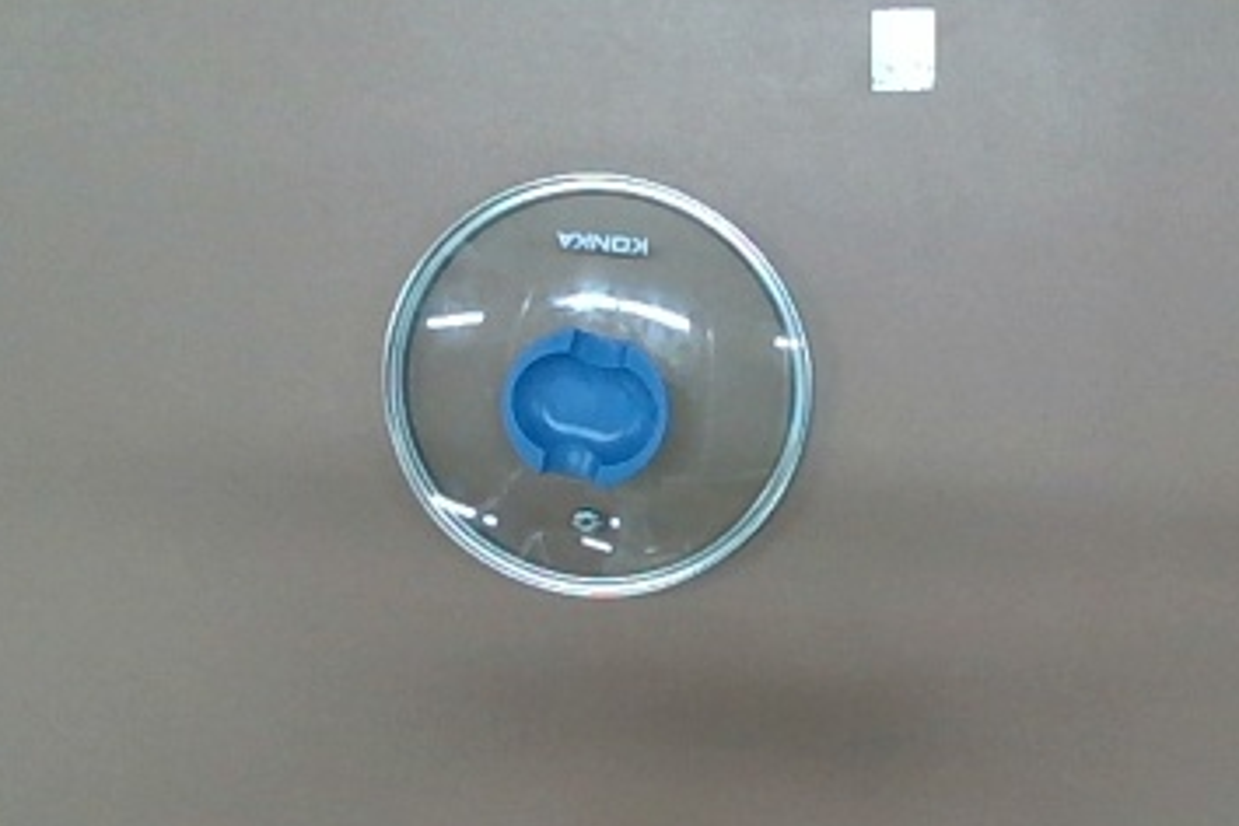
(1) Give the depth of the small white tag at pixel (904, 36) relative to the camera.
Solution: 52.3 cm
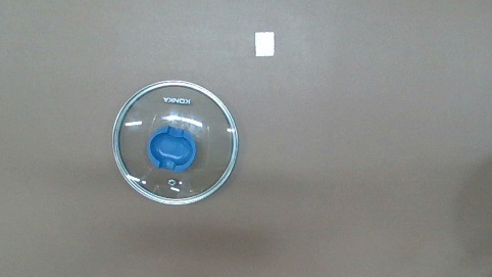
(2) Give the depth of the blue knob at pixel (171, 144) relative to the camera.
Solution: 51.5 cm
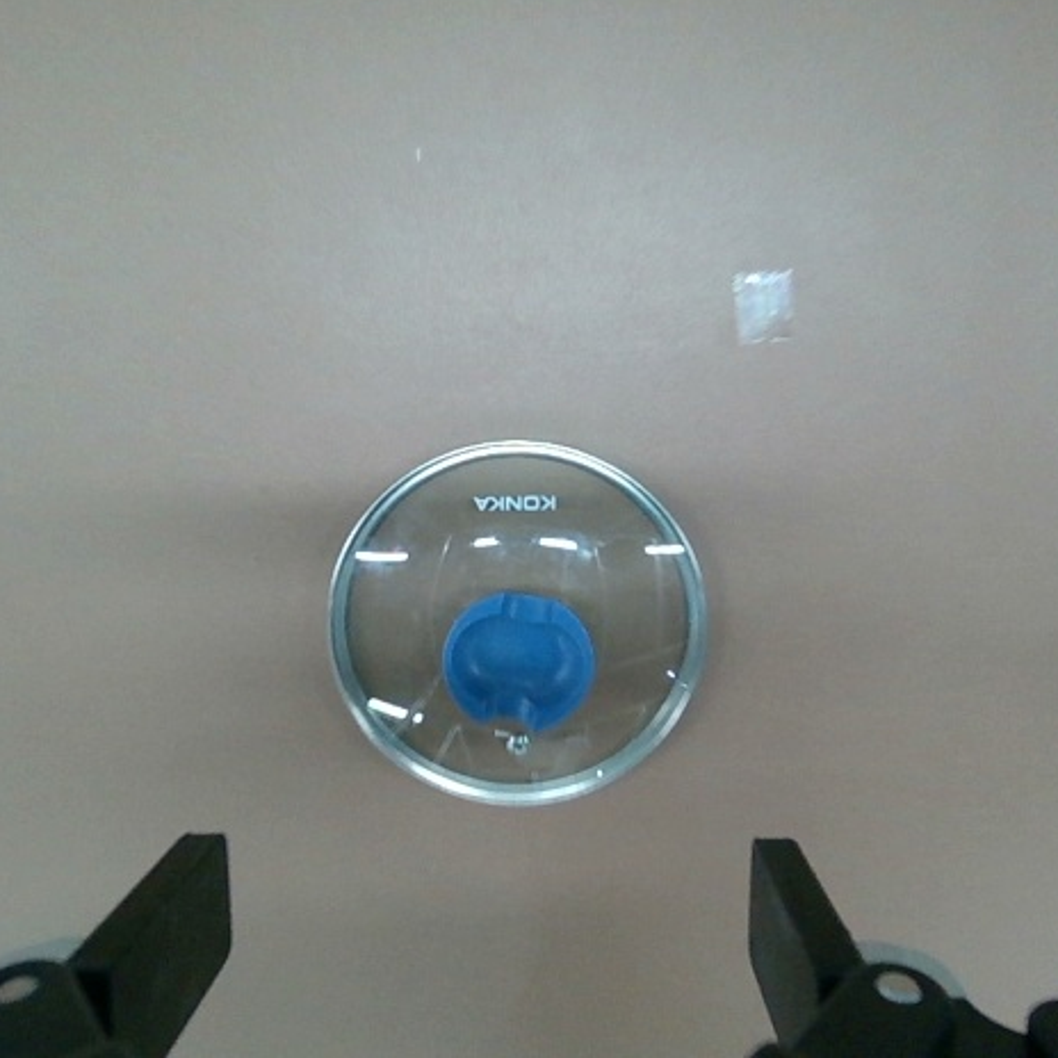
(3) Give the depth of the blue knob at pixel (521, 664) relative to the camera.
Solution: 36.7 cm
